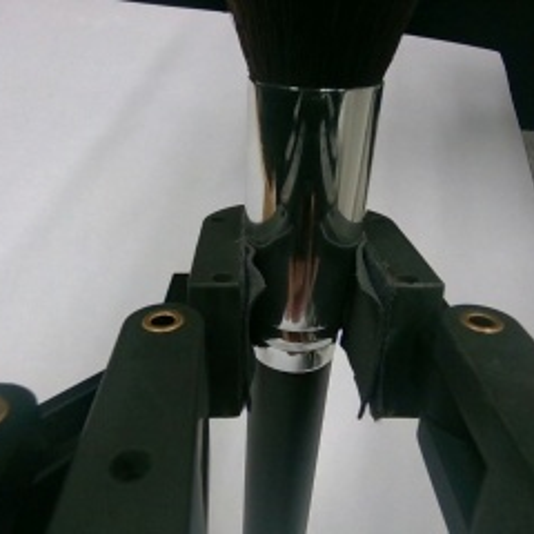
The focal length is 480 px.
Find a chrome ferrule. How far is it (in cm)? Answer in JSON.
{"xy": [314, 127], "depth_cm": 7.6}
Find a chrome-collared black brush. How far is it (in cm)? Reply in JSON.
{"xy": [317, 43], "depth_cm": 6.9}
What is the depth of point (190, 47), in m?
0.410
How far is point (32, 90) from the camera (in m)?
0.355
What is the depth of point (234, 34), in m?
0.426
